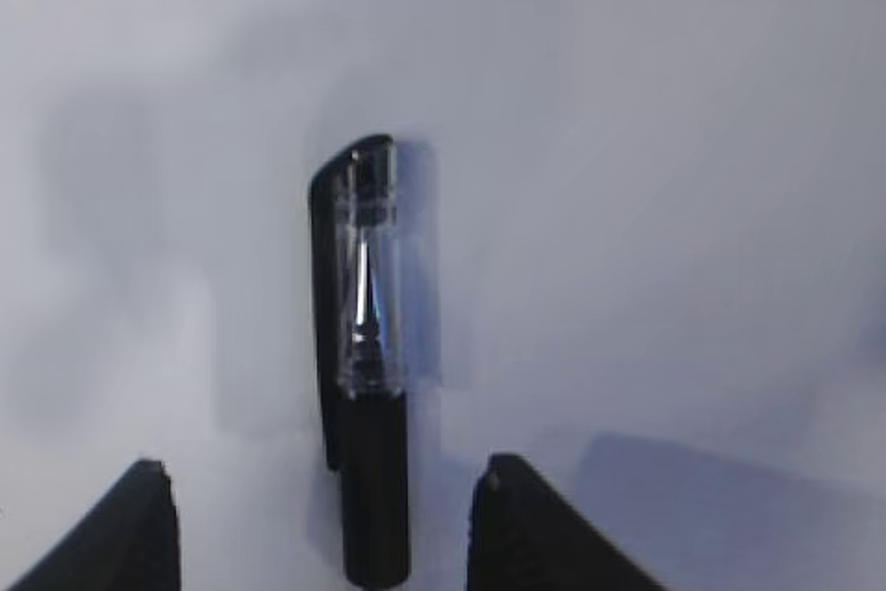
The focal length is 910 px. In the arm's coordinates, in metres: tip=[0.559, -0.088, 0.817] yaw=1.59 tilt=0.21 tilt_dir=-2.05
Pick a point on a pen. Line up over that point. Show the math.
Pen: pixel (366, 365)
Spot straight below the gripper: (331, 437)
Offset right in the image ≈ 0.005 m
Offset up in the image ≈ 0.011 m
Image right, in the arm's axes = (cos(yaw), sin(yaw)) = (cos(1.59), sin(1.59)) = (-0.019, 1.000)
Image up, in the arm's axes = (-sin(yaw), cos(yaw)) = (-1.000, -0.019)
Move = offset right × image right + offset up × image up = 0.005 × (-0.019, 1.000) + 0.011 × (-1.000, -0.019) = (-0.011, 0.005) m
New position = tip + move = (0.559, -0.088) + (-0.011, 0.005) = (0.548, -0.083) m
Distance to move = √((-0.011)² + 0.005²) = 0.012 m
Lined up to begin with (within 0.02 m)? 0.012 < 0.02, so yes
